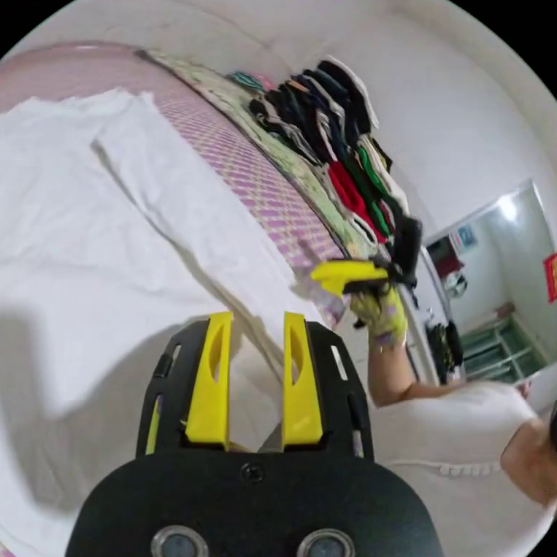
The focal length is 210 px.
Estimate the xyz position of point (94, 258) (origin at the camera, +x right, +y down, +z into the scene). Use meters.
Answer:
(-0.186, -0.029, 0.159)

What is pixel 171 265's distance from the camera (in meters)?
0.23

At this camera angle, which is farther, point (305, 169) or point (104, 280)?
point (305, 169)

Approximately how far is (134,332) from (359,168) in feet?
3.11

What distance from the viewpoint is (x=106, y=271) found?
16.3 centimetres

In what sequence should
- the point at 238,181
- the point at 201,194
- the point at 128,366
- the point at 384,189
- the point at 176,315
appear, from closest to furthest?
the point at 128,366
the point at 176,315
the point at 201,194
the point at 238,181
the point at 384,189

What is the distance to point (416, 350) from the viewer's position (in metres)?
1.71

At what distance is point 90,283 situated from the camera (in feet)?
0.48

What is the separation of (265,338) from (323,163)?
121.4cm

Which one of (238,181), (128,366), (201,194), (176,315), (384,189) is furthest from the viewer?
(384,189)

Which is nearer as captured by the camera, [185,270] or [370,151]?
[185,270]

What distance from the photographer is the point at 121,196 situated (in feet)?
0.72

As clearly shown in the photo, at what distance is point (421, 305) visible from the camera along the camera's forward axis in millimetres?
2047

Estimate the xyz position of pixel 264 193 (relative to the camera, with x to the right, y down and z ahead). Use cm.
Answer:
(-3.6, -23.6, 55.2)

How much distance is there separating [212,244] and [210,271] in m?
0.05

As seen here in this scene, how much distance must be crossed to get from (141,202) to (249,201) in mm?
261

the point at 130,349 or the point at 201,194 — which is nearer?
the point at 130,349

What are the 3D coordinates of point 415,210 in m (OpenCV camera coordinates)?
(1.414, -0.751, 1.852)

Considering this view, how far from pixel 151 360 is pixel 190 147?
1.557 feet

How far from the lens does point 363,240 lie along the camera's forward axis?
97.4 centimetres

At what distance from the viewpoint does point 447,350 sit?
5.612 feet

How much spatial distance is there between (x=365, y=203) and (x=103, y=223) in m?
0.88

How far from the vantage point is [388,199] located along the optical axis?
762 mm
